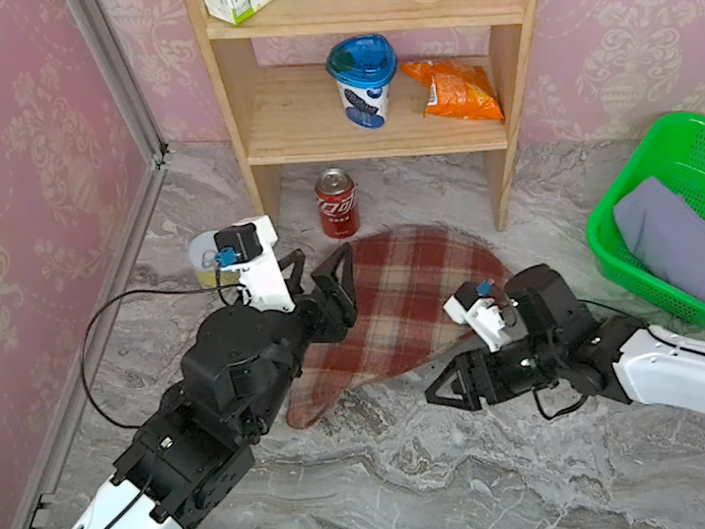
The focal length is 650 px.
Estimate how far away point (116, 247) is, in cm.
114.3
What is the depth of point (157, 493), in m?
0.493
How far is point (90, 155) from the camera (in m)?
1.062
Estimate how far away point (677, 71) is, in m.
1.137
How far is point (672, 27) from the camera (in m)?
1.067
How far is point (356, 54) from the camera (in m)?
0.908
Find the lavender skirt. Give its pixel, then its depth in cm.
(672, 239), 99.6 cm
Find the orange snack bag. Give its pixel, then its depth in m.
(455, 90), 0.918 m
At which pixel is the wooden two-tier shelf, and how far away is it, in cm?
(278, 117), 97.3 cm
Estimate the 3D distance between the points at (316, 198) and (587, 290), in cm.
45.1
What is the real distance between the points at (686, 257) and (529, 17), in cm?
46.2
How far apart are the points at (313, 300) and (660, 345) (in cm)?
32.6
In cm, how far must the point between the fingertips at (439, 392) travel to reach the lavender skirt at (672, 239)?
43.6
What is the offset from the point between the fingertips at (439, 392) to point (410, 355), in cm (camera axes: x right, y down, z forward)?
-4.0, -2.5, 9.7
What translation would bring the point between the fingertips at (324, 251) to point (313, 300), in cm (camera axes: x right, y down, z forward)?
0.8, 3.8, -10.9
